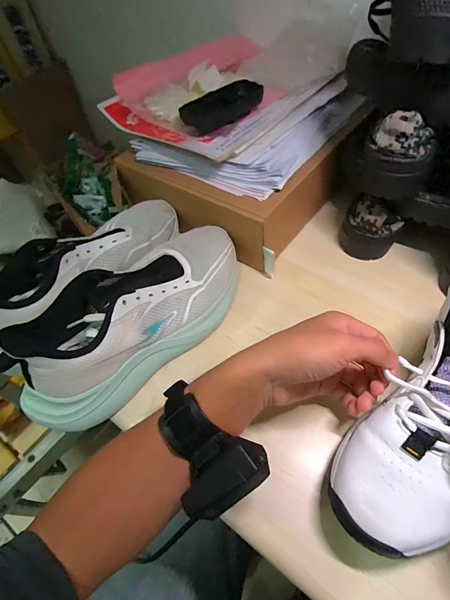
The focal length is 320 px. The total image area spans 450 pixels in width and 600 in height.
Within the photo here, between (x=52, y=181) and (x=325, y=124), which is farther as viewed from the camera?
(x=52, y=181)

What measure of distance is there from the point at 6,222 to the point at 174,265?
0.82 m

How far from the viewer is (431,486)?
0.22 meters

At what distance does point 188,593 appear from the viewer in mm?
404

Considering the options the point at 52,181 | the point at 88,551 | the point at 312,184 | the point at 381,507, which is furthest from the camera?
the point at 52,181

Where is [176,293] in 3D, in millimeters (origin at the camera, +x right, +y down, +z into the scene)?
(-52, -7, 360)

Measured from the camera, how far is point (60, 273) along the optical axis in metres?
0.34

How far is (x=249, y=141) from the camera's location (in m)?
0.42

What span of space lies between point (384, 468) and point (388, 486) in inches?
0.47

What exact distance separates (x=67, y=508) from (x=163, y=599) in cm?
26.8

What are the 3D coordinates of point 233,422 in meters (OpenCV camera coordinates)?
(0.007, 0.101, 0.261)

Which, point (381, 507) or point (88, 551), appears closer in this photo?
point (381, 507)

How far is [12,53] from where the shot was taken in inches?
36.65

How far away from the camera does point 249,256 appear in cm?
42.1

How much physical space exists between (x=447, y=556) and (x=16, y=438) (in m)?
0.74

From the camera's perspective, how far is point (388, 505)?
0.22m

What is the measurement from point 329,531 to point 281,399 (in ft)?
0.39

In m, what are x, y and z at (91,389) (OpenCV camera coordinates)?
(-0.124, 0.084, 0.305)

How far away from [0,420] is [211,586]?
526mm

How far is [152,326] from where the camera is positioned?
33.0 cm

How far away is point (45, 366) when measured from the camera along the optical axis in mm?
276

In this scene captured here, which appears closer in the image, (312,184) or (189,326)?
(189,326)

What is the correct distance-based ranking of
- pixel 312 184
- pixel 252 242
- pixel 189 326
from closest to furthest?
pixel 189 326, pixel 252 242, pixel 312 184
